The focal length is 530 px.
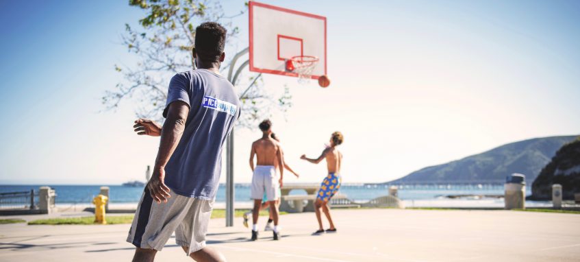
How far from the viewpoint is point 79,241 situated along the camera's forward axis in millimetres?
9070

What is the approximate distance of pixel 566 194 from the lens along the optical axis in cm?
7988

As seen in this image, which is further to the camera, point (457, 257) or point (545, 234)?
point (545, 234)

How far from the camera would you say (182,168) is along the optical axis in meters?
3.33

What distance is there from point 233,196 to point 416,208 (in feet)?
38.9

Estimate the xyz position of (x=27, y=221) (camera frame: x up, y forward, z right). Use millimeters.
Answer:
(-2558, 14898, -7395)

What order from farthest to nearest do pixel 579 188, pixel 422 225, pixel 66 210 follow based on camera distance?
pixel 579 188 > pixel 66 210 > pixel 422 225

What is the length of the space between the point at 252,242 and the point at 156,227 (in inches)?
228

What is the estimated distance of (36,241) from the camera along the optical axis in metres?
9.00

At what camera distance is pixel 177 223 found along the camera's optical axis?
337 cm

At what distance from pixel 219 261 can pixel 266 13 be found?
9990mm

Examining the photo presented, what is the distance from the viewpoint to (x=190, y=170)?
3.35 m

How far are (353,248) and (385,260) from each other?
1.27 metres

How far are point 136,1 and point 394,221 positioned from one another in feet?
29.9

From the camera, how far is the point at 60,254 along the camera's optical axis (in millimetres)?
7254

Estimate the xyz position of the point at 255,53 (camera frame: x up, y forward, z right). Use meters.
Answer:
(1.83, 12.54, -0.83)

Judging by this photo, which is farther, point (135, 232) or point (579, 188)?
point (579, 188)

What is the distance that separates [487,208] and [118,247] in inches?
693

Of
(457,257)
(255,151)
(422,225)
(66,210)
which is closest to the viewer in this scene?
(457,257)

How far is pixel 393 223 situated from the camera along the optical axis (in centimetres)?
1315

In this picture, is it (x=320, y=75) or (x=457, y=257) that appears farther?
(x=320, y=75)

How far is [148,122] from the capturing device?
11.5 ft

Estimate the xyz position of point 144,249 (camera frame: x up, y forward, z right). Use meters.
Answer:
(-0.74, 3.28, -0.90)
